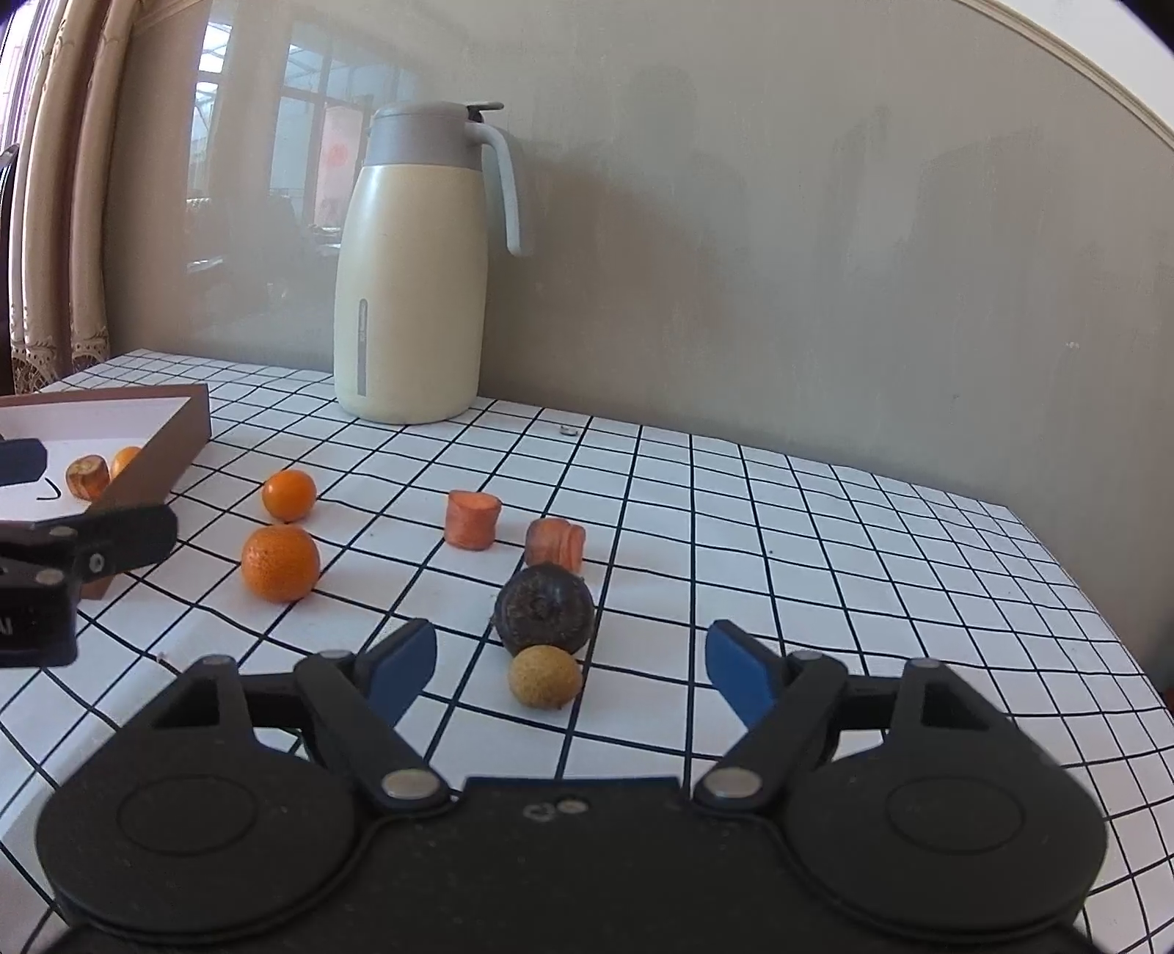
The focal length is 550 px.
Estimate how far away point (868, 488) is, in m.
0.460
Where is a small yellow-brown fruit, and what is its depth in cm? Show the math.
Pixel: (544, 675)
Opposite edges: (507, 677), (581, 677)
Apparent size = 581 - 507 = 74 px
Physical size ≈ 2.9 cm
Depth = focal length * physical size / apparent size = 550 * 2.9 / 74 = 21.6 cm
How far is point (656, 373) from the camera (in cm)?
51.7
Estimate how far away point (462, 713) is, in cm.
20.2
